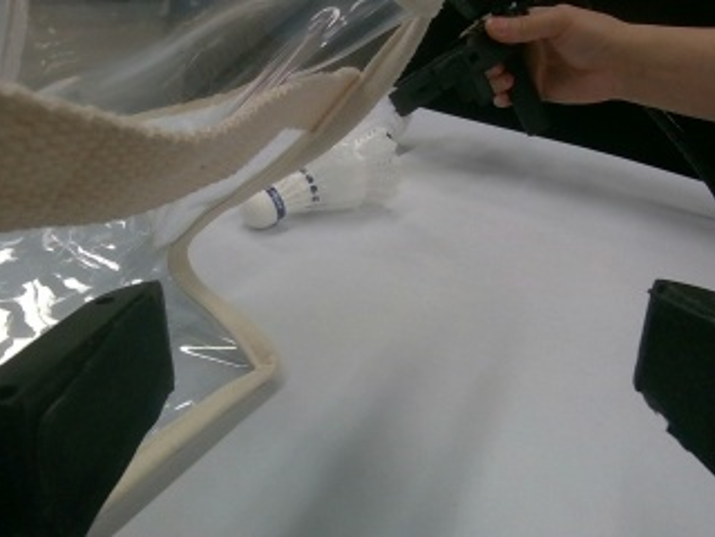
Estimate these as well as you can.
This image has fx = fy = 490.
Which has the larger distance to the camera, the surface at [588, 61] or the surface at [416, 231]?
Answer:
surface at [588, 61]
Depth estimate for the surface at [691, 368], please. (Unit: centimeters)
Answer:
8
From the camera's viewpoint, is the surface at [640, 491] closer in than the surface at [311, 166]? Write 1 for yes and 0 for no.
Answer:
1
Please tell me the depth of the surface at [548, 477] as seen from the camera. (Unit: centimeters)
Answer:
17
Calculate the distance from the surface at [311, 166] to the surface at [374, 186]. (Unit: centimeters)
Answer:
6
how far apart the surface at [416, 231] and the surface at [640, 491]
(Unit: centimeters)
Answer:
20
Depth to the surface at [374, 186], please. (Unit: centimeters)
Answer:
35
